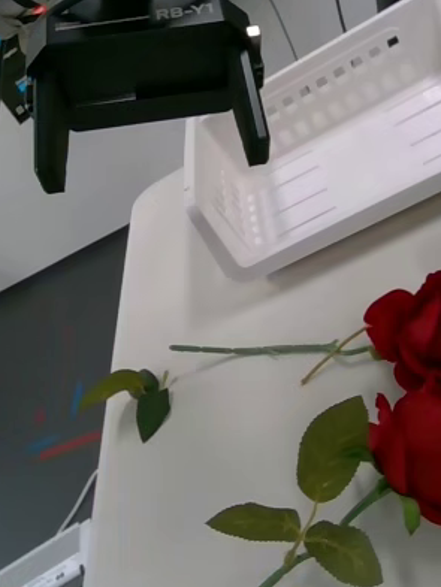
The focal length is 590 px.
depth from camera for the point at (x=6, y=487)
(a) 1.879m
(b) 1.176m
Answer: (a)
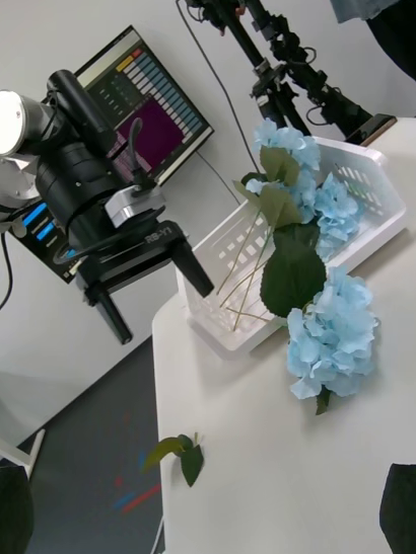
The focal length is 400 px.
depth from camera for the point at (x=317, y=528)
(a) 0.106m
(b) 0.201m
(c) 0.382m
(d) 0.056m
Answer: (c)
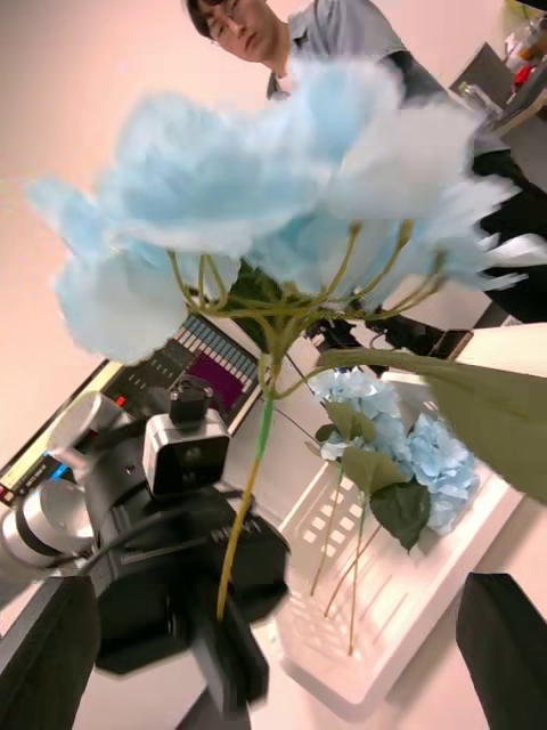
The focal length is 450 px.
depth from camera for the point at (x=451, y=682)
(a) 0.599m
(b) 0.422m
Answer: (b)
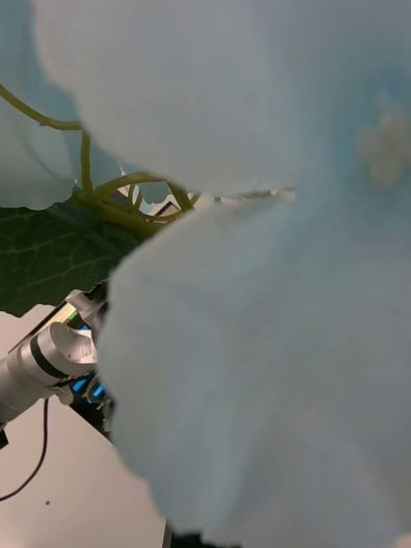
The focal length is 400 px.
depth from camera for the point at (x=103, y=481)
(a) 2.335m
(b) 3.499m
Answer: (a)
